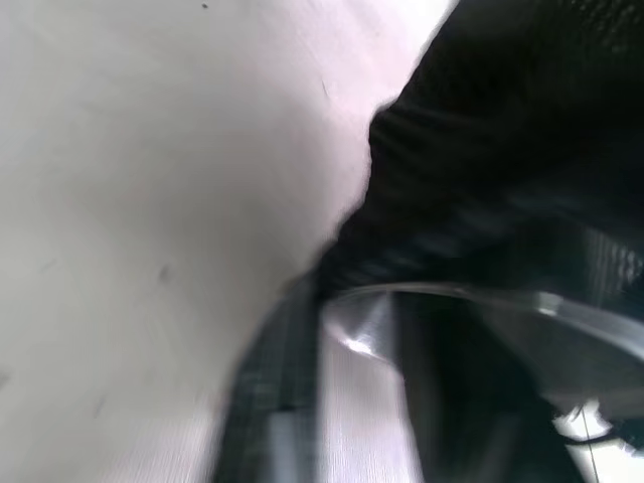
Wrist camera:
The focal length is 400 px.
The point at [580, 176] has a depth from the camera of 5.0 cm.
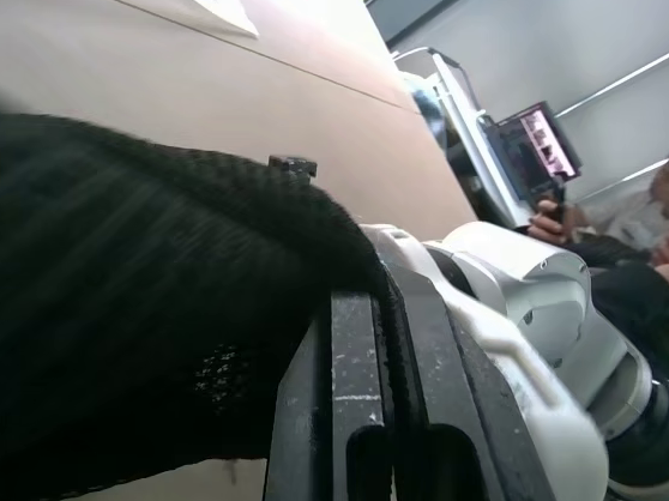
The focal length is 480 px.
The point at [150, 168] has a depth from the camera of 7.4 cm.
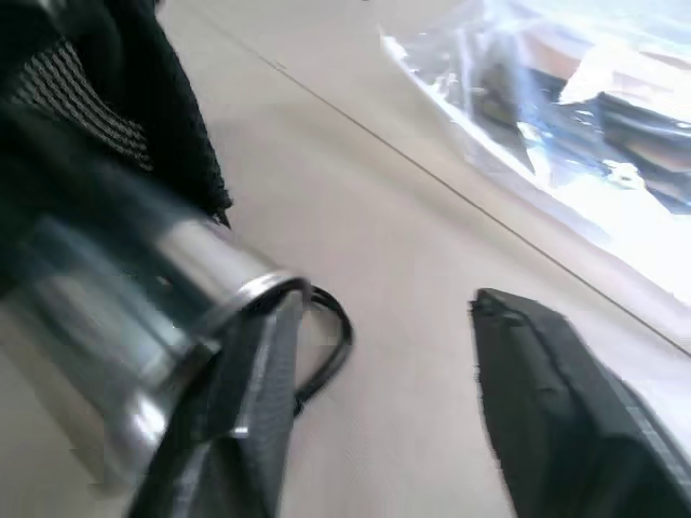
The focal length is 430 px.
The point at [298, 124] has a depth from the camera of 22.3 cm.
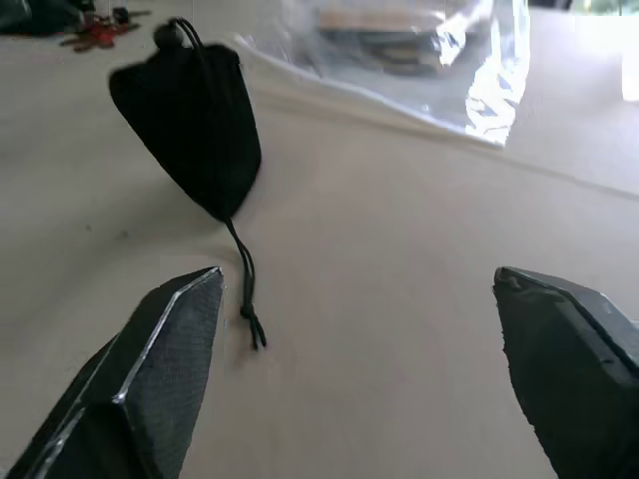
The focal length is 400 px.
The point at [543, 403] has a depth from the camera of 7.6 cm.
